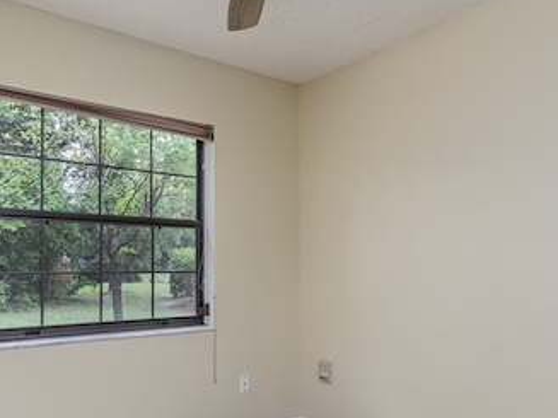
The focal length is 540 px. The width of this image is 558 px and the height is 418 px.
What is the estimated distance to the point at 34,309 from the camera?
2.64 metres

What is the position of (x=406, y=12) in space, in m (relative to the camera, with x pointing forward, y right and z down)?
(2.78, 0.63, -0.96)

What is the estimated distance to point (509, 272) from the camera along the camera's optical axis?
8.20ft

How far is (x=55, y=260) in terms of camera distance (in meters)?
2.72

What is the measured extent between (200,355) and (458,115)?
1.97 m

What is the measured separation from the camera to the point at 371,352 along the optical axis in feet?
10.3

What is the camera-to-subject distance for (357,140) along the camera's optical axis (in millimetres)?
3356

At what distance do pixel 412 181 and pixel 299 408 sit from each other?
1.74 metres

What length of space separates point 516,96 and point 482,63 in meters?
0.26

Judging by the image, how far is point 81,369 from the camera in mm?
2686

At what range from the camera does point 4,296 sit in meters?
2.57

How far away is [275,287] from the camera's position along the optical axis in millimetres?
3540

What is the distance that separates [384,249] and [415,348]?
0.59 m

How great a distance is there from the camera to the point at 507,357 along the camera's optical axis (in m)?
2.47

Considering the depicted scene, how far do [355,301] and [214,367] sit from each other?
96 cm

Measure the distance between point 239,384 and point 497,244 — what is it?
1761 millimetres

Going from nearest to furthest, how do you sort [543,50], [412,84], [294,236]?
[543,50], [412,84], [294,236]

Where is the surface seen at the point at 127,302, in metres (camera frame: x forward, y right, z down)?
(2.99, -0.87, 0.54)

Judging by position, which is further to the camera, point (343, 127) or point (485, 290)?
point (343, 127)

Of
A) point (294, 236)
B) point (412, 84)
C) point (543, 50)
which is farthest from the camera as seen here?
point (294, 236)

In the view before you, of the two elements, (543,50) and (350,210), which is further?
(350,210)

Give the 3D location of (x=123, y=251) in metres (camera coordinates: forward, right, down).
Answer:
(2.98, -0.87, 0.25)
